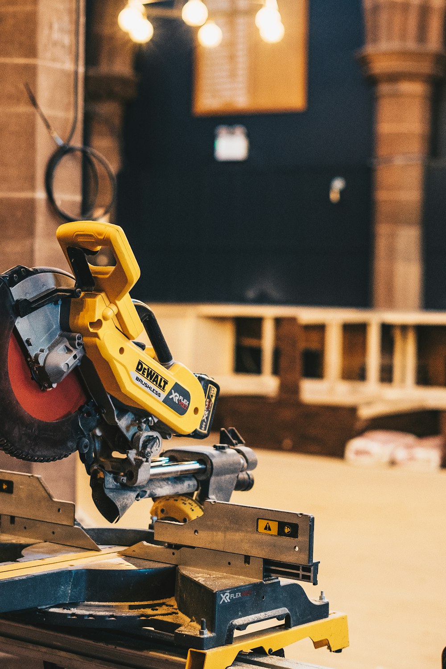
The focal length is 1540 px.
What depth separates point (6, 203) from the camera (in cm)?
901

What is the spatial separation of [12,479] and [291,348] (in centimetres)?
1089

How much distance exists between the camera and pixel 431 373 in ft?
59.7

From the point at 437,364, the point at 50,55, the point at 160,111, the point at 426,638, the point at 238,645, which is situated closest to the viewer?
the point at 238,645

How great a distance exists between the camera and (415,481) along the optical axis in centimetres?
1429

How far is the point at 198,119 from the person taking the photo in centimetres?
2130

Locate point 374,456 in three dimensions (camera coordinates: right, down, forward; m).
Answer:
(1.53, 1.23, 15.53)

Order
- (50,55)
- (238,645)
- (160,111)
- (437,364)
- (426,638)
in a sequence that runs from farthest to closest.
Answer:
1. (160,111)
2. (437,364)
3. (50,55)
4. (426,638)
5. (238,645)

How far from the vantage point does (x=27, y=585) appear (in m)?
4.65

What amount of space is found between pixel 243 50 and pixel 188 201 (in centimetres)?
214

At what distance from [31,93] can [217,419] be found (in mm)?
9227

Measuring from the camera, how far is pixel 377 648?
7017 millimetres

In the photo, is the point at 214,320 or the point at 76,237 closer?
the point at 76,237

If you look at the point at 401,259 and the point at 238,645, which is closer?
the point at 238,645

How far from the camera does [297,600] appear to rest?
5.09m

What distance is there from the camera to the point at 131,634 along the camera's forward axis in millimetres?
4855

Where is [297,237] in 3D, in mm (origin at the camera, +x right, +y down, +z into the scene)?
(973, -1265, 20196)

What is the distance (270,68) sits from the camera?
2022cm

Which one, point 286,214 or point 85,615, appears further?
point 286,214

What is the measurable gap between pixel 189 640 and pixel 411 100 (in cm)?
1529

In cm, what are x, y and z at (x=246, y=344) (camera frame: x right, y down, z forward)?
(29, 12, 1901)

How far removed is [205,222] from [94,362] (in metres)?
15.8

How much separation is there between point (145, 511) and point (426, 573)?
9.98 ft
